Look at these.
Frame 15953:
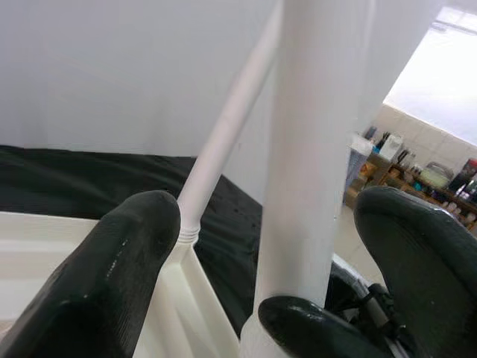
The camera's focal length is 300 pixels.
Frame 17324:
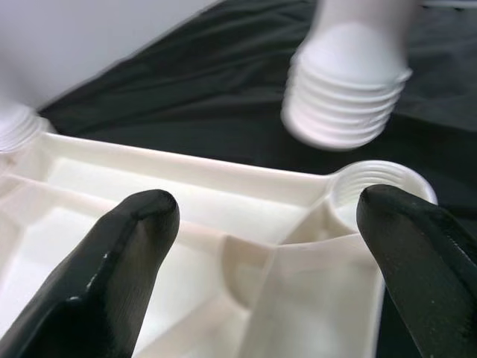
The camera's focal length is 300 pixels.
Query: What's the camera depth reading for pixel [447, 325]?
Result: 2.5 inches
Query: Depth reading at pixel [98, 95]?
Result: 14.8 inches
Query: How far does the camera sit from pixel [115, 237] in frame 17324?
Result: 2.6 inches
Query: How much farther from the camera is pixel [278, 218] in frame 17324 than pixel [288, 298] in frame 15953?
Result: 3.8 inches
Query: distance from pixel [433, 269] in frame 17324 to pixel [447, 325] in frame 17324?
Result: 0.4 inches
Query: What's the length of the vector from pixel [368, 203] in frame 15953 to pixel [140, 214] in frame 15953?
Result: 2.5 inches
